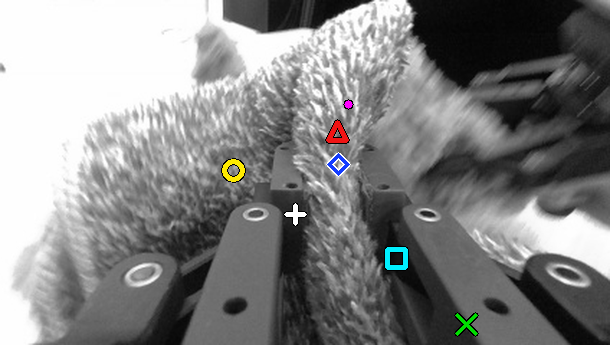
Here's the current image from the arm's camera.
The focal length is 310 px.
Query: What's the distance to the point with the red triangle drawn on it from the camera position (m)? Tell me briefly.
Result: Around 0.088 m.
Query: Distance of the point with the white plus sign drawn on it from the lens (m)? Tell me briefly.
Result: 0.082 m or so.
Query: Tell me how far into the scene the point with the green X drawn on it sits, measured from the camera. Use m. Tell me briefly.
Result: Around 0.047 m.
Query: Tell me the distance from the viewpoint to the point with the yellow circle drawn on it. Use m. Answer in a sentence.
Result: I'd say 0.118 m.
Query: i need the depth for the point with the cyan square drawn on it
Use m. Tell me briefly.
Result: Approximately 0.077 m.
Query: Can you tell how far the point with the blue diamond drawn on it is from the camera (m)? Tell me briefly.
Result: Maybe 0.086 m.
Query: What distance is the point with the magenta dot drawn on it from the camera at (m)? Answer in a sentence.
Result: The camera is 0.089 m from the point with the magenta dot drawn on it.
